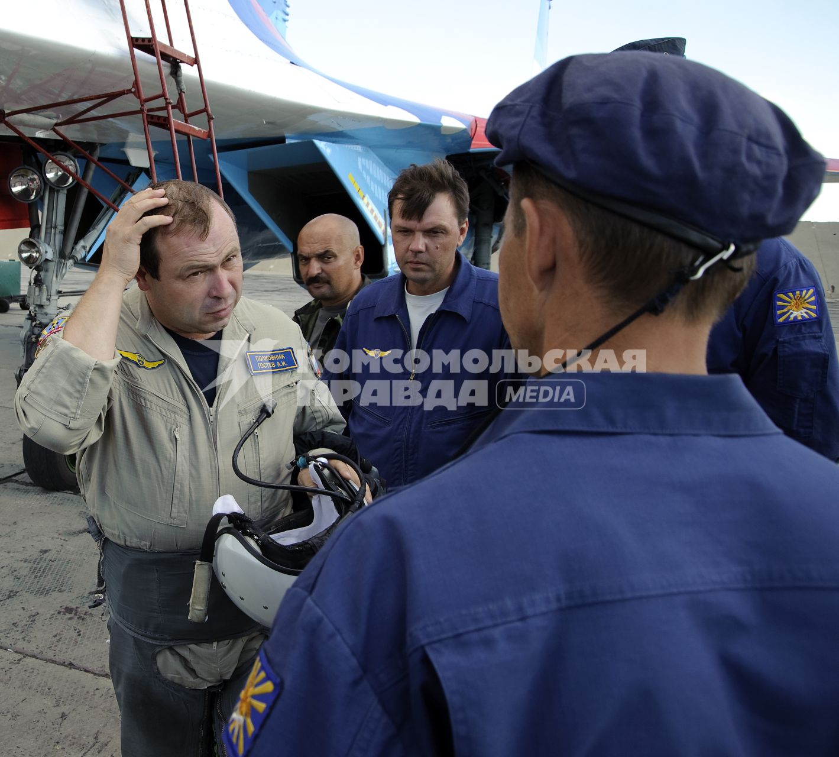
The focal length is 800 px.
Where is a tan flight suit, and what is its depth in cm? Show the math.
Pixel: (174, 422)
Edges: (30, 437), (332, 402)
Size in pixels = sqrt((332 - 30)^2 + (437 - 402)^2) = 304 px
Physical size: about 49.7 cm
Distance from the camera = focal length * physical size / size in pixels = 800 * 49.7 / 304 = 130.8 cm
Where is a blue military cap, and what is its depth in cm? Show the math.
Pixel: (663, 146)
Edges: (502, 100), (819, 189)
Size in pixels = sqrt((819 - 502)^2 + (189 - 100)^2) = 329 px
Physical size: about 30.3 cm
Distance from the camera = focal length * physical size / size in pixels = 800 * 30.3 / 329 = 73.7 cm
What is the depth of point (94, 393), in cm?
120.3
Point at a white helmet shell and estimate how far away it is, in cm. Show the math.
Pixel: (250, 576)
Edges: (219, 531), (276, 614)
Size in pixels = sqrt((276 - 219)^2 + (614 - 531)^2) = 101 px
Physical size: about 14.4 cm
Distance from the camera = focal length * physical size / size in pixels = 800 * 14.4 / 101 = 114.1 cm
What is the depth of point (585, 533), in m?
0.681
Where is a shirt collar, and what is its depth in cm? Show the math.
Pixel: (642, 408)
Edges: (496, 418), (758, 406)
Size in pixels = sqrt((758 - 496)^2 + (418 - 406)^2) = 262 px
Physical size: about 24.4 cm
Distance from the camera = focal length * physical size / size in pixels = 800 * 24.4 / 262 = 74.5 cm
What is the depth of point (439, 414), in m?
1.797
